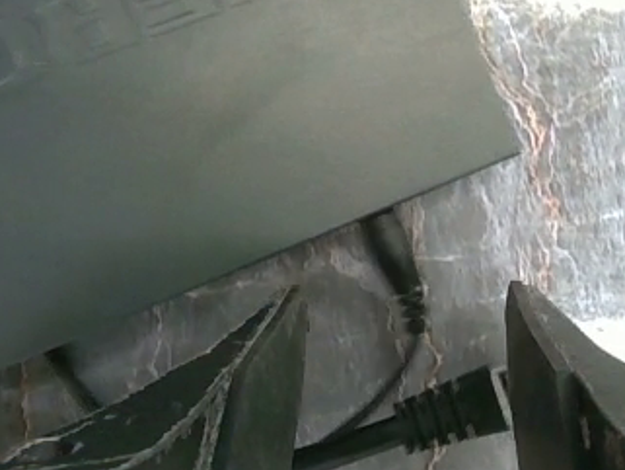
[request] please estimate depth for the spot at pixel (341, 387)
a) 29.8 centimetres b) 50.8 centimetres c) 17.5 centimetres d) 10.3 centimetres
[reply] c)
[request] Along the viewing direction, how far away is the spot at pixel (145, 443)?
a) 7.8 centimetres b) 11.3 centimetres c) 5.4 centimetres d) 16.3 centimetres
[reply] a)
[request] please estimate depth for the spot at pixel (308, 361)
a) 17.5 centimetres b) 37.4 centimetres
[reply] a)
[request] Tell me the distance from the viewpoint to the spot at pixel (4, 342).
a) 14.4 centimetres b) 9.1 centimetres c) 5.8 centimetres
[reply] a)
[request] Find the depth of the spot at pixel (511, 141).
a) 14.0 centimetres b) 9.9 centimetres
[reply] a)
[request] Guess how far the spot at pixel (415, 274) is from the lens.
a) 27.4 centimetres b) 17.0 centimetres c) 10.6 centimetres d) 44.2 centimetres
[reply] b)
